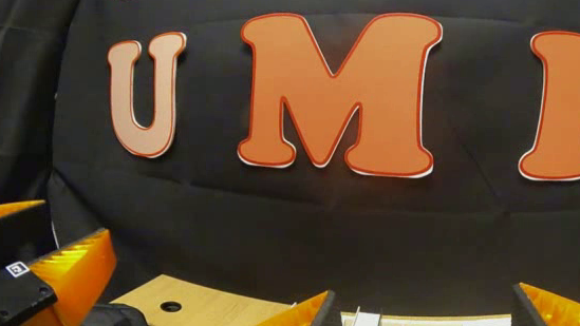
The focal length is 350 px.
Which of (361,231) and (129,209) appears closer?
(361,231)

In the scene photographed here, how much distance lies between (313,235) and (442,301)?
1.004 ft

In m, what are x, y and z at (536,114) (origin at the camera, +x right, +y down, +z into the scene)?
(0.394, -0.090, 0.440)

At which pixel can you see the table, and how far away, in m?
(208, 314), 0.688 m

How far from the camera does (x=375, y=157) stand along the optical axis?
0.548 metres

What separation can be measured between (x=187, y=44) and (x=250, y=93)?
199 millimetres

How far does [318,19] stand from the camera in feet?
1.756

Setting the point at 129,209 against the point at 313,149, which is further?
the point at 129,209

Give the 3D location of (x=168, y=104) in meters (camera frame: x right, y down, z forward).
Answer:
(-0.267, -0.129, 0.684)

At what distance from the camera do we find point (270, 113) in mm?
594

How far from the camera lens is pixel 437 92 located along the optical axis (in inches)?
19.26

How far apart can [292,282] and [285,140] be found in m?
0.350

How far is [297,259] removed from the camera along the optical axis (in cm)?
67.6

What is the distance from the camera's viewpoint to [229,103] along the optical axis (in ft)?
2.062

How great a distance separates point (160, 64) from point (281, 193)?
0.406 meters

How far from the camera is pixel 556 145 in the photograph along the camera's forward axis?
43.5cm

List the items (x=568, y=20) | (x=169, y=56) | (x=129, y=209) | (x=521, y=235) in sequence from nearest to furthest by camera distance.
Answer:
(x=568, y=20)
(x=521, y=235)
(x=169, y=56)
(x=129, y=209)

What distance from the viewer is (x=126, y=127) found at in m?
0.762
